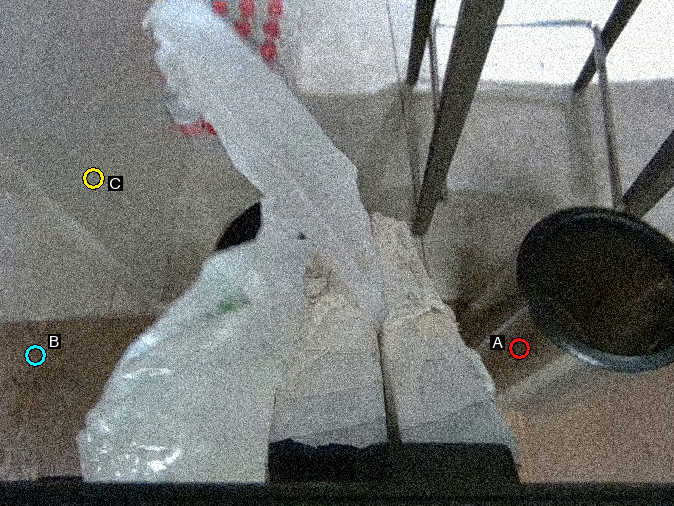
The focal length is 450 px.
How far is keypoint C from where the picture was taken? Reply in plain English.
Roughly 63.3 cm from the viewpoint.

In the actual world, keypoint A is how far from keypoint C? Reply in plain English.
It's about 62.6 cm.

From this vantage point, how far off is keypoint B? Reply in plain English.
Estimated at 81.8 cm.

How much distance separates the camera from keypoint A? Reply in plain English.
Looks like 58.3 cm.

